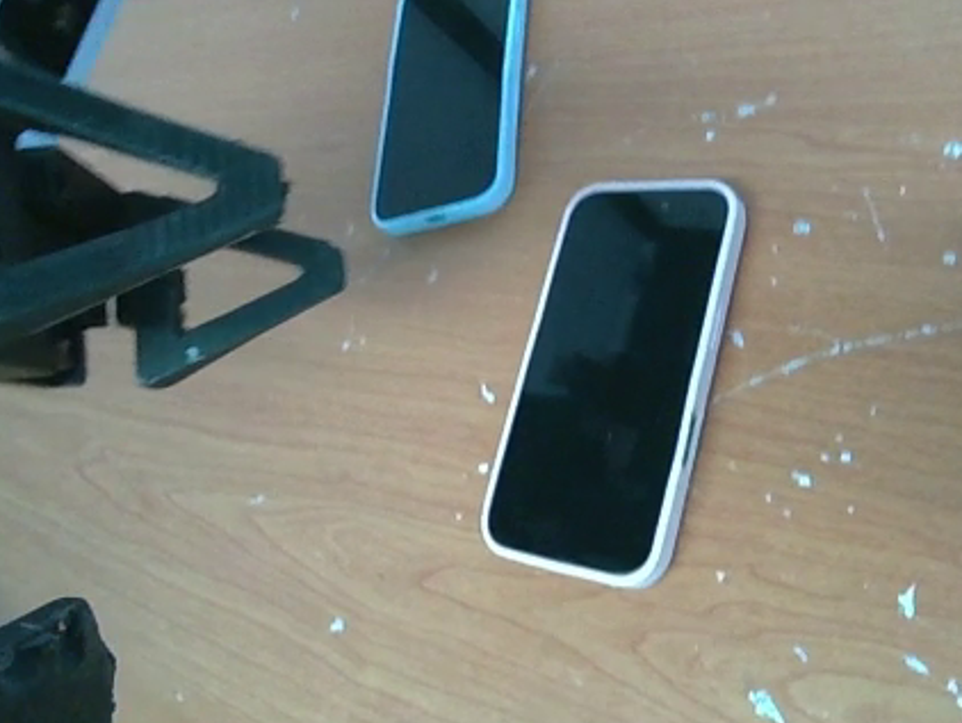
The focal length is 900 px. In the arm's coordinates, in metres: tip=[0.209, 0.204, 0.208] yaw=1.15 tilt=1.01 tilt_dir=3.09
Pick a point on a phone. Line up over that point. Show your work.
Phone: at (596, 452)
Where the gripper would land: (904, 715)
Error right in the picture ≈ -0.088 m
Error up in the picture ≈ 0.090 m
Picture right, in the arm's axes = (cos(yaw), sin(yaw)) = (cos(1.15), sin(1.15)) = (0.408, 0.913)
Picture up, in the arm's axes = (-sin(yaw), cos(yaw)) = (-0.913, 0.408)
Move = error right × picture right + error up × picture up = -0.088 × (0.408, 0.913) + 0.090 × (-0.913, 0.408) = (-0.118, -0.044) m
Target = tip + move = (0.209, 0.204) + (-0.118, -0.044) = (0.091, 0.160) m
Distance to move = √((-0.118)² + (-0.044)²) = 0.126 m
Already lined up (within 0.02 m)? 0.126 ≥ 0.02, so no
